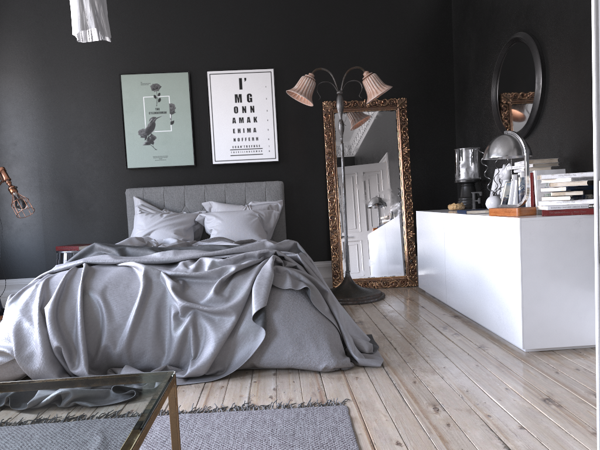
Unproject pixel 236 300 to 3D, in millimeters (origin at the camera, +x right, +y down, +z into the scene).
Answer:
(-402, 414, 3284)

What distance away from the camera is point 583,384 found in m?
2.80

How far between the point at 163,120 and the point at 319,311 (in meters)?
3.55

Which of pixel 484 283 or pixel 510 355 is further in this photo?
pixel 484 283

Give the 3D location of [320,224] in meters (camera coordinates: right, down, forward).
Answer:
(0.24, -0.13, 6.15)

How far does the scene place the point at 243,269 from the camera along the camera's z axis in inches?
138

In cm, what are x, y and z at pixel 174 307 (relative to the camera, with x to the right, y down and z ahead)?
(-80, 46, 332)

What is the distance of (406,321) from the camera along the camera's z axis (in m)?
4.37

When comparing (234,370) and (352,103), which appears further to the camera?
(352,103)

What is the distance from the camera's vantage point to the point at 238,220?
5379mm

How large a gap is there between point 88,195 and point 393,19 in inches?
161

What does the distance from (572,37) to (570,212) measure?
1.35m

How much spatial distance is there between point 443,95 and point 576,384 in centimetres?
413

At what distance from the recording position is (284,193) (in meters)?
6.10

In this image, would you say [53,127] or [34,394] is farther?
[53,127]

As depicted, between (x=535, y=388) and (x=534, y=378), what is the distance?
0.15 metres

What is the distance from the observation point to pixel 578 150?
371 cm

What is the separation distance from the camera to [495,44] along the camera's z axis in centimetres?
495

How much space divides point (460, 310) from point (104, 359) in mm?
2852

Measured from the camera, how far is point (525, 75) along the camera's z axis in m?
4.35

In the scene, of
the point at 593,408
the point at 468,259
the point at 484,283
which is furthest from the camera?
the point at 468,259

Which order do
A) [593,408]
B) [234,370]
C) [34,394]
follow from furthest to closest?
[234,370], [593,408], [34,394]

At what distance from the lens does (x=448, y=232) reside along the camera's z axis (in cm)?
462
